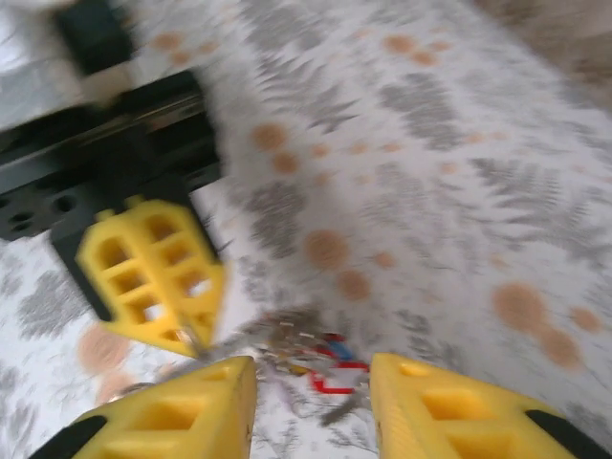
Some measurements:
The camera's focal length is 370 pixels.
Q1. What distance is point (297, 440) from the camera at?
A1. 0.26 metres.

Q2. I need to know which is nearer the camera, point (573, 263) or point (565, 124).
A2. Point (573, 263).

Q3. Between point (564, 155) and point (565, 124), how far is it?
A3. 0.05 metres.

